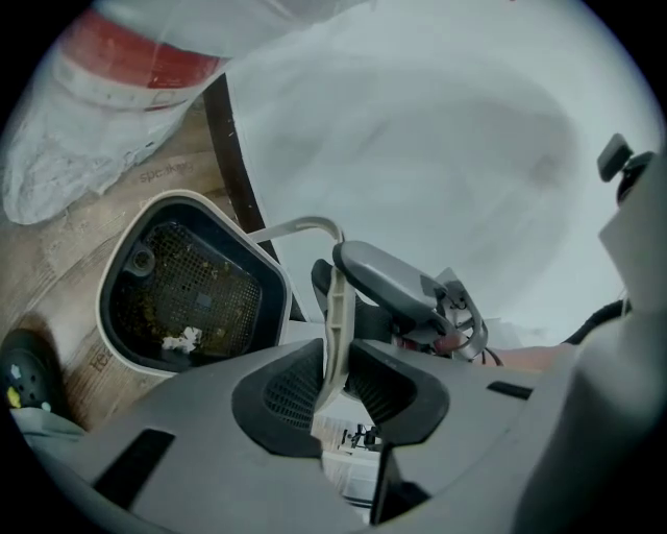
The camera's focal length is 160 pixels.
1. Please report the distance between the lens and the point at (x=361, y=141). (Unit: inches)
9.7 inches
2. Please report the distance between the lens and the handle seen at (x=336, y=314). (Unit: inches)
4.2 inches
3. Please report the distance between the lens and the point at (x=359, y=184). (Unit: inches)
11.4 inches
4. Please report the distance between the lens and the point at (x=303, y=321). (Unit: inches)
22.8 inches
5. Please report the distance between the lens and the point at (x=256, y=215). (Unit: inches)
14.7 inches
6. Please report the distance between the lens and the point at (x=364, y=353). (Unit: inches)
3.4 inches
7. Work out how far the point at (x=378, y=292) is from the camera's viewpoint. (Unit: inches)
4.0 inches
8. Camera-to-point at (x=267, y=130) range (inches)?
10.3 inches
